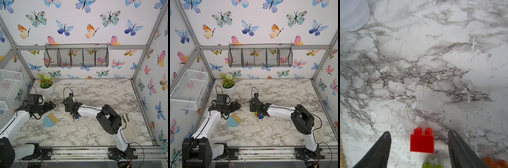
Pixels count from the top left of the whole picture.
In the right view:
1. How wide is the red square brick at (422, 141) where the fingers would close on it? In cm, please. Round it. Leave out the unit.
3
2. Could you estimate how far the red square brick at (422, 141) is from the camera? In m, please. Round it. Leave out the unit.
0.13
